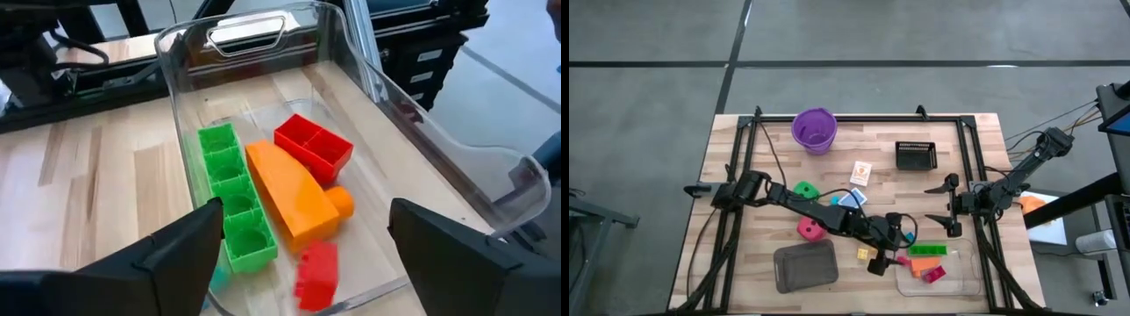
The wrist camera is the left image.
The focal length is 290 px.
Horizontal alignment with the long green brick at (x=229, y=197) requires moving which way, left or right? left
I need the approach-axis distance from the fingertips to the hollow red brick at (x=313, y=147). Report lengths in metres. 0.133 metres
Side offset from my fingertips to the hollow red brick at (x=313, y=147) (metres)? 0.016 metres to the right
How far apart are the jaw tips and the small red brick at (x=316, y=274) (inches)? 3.3 inches
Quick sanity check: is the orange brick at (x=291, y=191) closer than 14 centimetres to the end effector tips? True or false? true
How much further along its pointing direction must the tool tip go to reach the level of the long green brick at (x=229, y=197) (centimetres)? 9.2 centimetres
